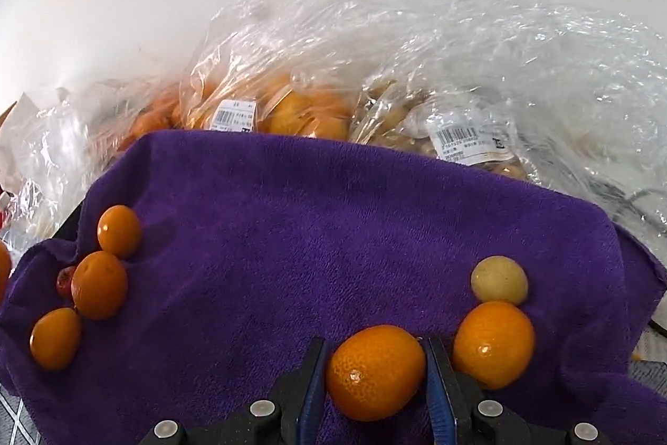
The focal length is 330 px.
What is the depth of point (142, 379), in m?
0.12
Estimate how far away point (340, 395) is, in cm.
10.0
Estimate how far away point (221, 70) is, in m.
0.23
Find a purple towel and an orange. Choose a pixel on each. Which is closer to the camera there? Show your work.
Purple towel: pixel (274, 242), depth ≈ 16.9 cm
Orange: pixel (376, 370), depth ≈ 9.9 cm
Compare the depths: 9.9 < 16.9
Answer: orange
